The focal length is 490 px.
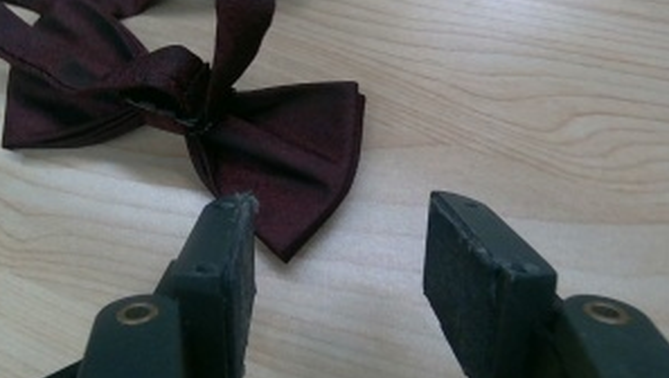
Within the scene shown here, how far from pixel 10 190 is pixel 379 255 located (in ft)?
0.404

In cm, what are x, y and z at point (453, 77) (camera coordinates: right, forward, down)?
(4.1, 17.3, -3.8)

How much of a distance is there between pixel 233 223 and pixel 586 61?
5.75 inches

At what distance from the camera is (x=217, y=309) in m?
0.072

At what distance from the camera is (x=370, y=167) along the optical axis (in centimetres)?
16.1

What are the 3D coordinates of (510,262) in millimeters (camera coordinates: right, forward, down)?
(27, 77, 11)

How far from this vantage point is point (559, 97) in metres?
0.171

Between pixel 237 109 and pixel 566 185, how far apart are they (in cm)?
10.7

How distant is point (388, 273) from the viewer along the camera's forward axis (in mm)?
148

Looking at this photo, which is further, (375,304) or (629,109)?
(629,109)

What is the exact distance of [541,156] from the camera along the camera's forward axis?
163mm

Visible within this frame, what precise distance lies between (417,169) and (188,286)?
10.4 cm

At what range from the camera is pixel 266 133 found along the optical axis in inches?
5.83

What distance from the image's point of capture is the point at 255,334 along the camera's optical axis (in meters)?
0.141

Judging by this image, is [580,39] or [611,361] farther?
[580,39]

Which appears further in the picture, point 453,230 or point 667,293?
point 667,293

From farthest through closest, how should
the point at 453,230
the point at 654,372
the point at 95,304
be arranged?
the point at 95,304, the point at 453,230, the point at 654,372

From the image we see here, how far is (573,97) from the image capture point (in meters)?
0.171

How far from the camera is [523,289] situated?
7.5 centimetres

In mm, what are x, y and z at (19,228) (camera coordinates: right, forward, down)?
(-102, 150, 13)

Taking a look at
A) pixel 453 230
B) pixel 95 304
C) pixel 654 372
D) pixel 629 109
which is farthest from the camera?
pixel 629 109

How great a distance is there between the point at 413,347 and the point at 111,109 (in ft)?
0.391

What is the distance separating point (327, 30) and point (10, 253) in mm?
131
